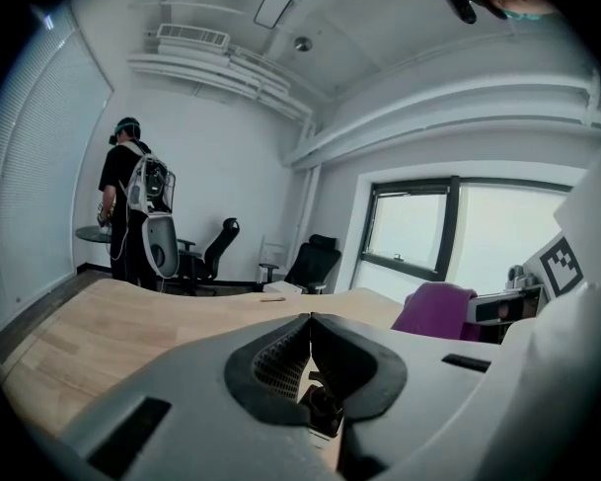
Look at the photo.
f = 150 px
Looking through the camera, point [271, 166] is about 2065 millimetres away.
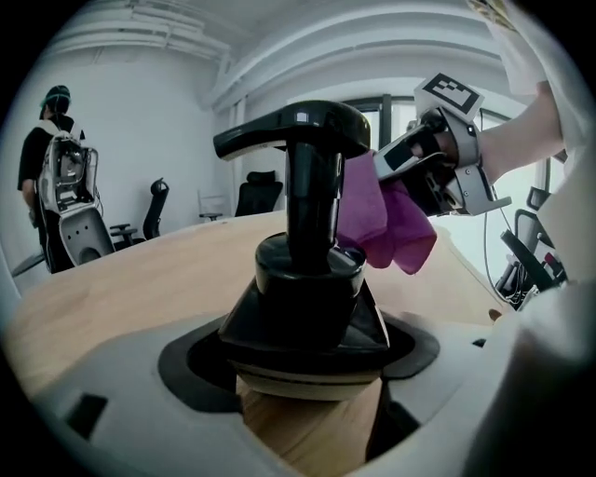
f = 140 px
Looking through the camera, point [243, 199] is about 1426 millimetres away.
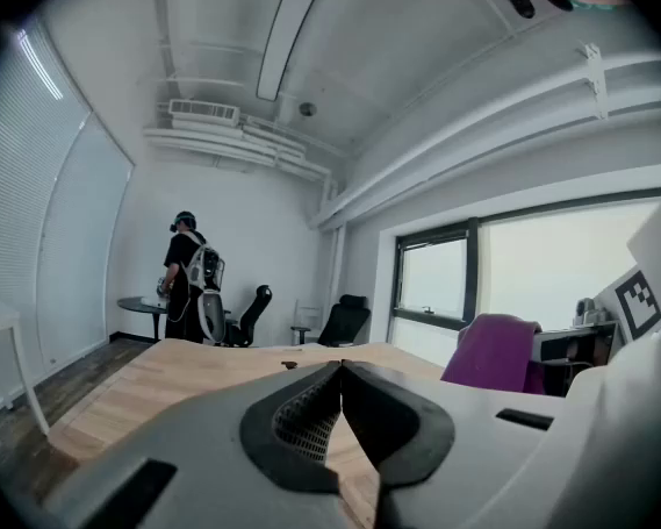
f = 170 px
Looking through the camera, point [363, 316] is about 1812 millimetres away.
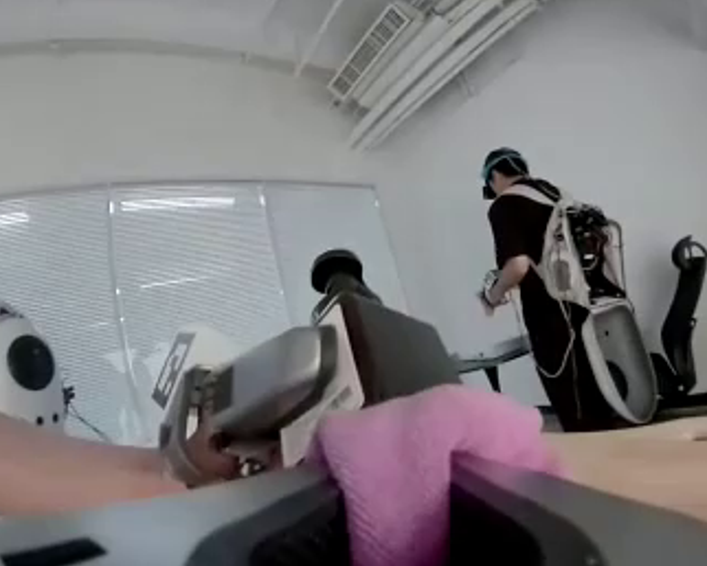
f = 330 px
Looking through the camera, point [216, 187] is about 2339 millimetres away.
